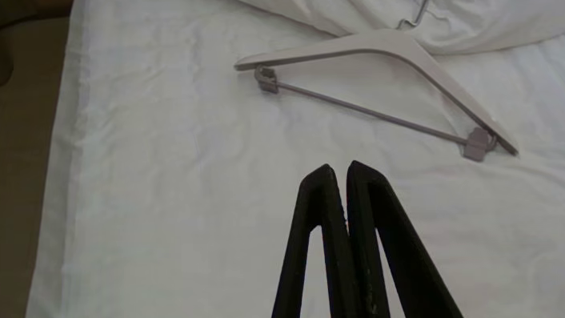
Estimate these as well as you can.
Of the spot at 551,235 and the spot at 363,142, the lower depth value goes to the spot at 551,235.
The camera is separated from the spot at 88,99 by 32.7 in.
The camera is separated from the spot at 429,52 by 33.1 in.
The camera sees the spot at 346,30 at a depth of 33.8 in.
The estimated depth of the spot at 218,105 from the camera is 32.1 in.
